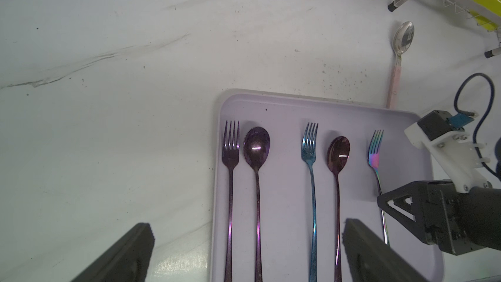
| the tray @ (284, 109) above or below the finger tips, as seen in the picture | above |
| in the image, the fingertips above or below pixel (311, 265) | above |
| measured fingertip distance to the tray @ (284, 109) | 9 in |
